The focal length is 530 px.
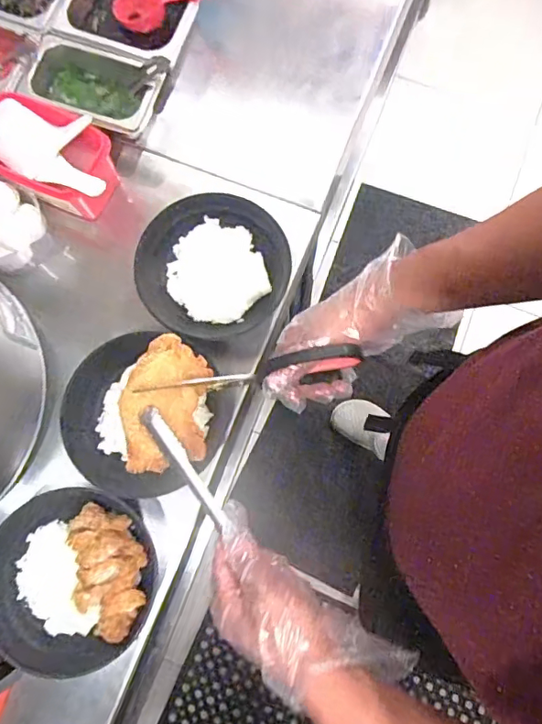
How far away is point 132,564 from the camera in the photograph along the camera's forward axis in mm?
584

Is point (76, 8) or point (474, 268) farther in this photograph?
point (76, 8)

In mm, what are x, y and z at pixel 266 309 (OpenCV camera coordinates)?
(-4, -67, 655)

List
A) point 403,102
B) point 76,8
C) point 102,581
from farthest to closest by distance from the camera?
1. point 403,102
2. point 76,8
3. point 102,581

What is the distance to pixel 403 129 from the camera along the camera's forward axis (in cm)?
220.6

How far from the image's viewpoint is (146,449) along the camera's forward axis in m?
0.49

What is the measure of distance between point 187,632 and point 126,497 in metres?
0.96

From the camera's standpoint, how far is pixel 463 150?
7.264ft

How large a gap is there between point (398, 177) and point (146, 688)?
217.2 centimetres

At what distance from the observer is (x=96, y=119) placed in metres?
0.68

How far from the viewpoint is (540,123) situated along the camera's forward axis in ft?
6.63

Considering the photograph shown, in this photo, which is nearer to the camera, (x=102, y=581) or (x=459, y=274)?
(x=459, y=274)

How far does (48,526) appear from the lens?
61.2cm

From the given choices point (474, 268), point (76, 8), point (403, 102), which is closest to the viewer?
point (474, 268)

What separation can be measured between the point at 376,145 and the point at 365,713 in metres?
2.29

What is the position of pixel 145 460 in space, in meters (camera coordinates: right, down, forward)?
(-0.113, 0.089, 0.488)

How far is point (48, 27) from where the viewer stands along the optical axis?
0.73 metres

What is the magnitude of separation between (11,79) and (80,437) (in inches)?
18.55

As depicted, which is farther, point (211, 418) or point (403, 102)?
point (403, 102)

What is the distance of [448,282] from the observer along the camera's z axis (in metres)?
0.44

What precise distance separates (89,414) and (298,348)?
30.0cm

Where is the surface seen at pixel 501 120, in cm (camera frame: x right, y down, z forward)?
(97.3, -102.1, 214.1)

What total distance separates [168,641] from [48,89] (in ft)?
4.06
